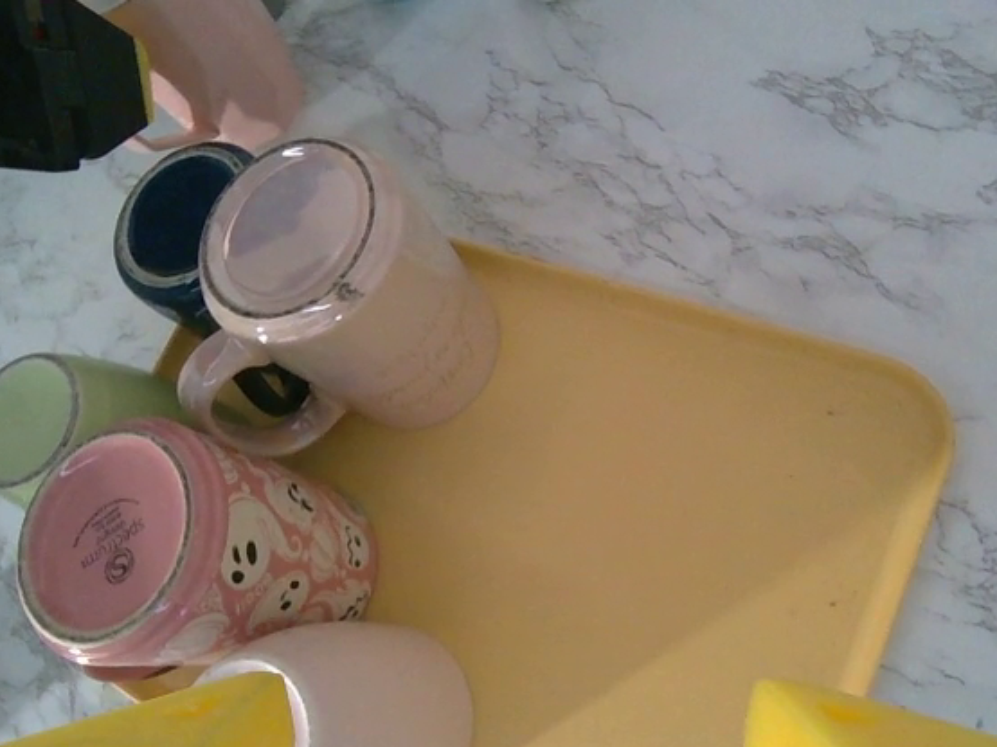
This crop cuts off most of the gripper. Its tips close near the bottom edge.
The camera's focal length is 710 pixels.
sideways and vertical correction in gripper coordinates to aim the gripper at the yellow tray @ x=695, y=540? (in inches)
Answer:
2.9 inches right / 3.5 inches down.
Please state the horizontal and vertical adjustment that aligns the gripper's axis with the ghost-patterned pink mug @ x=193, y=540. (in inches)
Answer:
4.1 inches left / 2.1 inches down.
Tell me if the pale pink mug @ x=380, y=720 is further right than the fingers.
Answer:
No.
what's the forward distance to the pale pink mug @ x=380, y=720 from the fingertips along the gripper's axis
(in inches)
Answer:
4.2 inches.
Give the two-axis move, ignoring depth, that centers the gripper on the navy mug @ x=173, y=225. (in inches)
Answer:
6.3 inches left / 1.0 inches up.
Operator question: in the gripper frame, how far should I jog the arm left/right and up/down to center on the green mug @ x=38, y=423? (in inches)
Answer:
7.5 inches left / 1.5 inches down.
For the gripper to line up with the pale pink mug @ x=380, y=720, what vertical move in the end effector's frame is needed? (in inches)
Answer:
4.5 inches down.
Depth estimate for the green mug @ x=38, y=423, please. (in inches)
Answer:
10.9 inches.
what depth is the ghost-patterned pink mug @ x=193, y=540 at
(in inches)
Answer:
8.9 inches.
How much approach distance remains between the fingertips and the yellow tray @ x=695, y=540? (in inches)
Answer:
7.1 inches.
